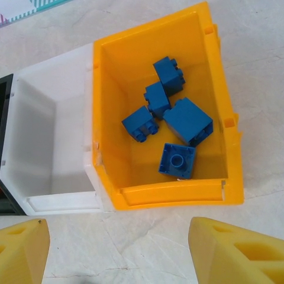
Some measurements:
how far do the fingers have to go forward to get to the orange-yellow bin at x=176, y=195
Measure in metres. The orange-yellow bin at x=176, y=195 lies ahead of the gripper tips, along the gripper axis, by 0.101 meters.
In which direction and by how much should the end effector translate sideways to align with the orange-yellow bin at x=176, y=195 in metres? To be in line with the orange-yellow bin at x=176, y=195, the fingertips should slide 0.055 meters to the right.
